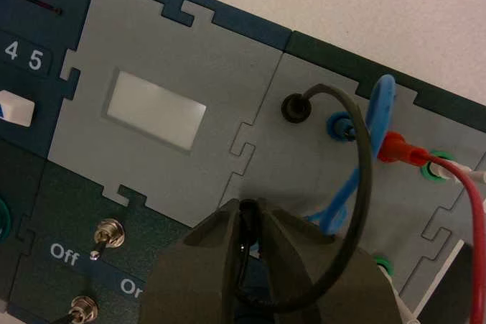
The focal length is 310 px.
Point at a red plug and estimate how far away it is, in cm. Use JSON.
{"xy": [399, 149], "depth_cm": 12.6}
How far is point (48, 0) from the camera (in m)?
0.155
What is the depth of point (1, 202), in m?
0.179
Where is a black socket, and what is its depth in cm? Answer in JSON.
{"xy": [296, 109], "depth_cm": 14.1}
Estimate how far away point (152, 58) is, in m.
0.151
